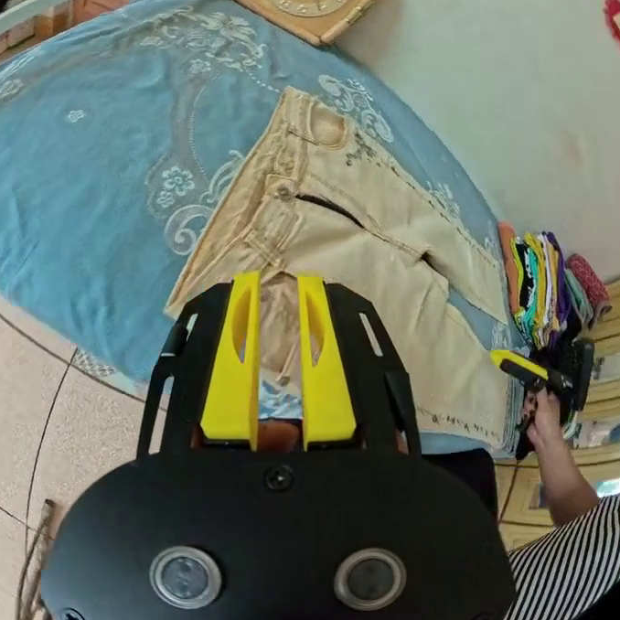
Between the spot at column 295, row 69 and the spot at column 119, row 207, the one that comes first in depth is the spot at column 119, row 207.
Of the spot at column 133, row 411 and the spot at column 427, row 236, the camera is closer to the spot at column 427, row 236.
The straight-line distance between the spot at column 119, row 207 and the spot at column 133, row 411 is 0.611 m.
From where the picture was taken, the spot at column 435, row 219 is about 0.522 m away.
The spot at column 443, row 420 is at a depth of 0.395 m.
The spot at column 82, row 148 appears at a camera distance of 0.163 m.
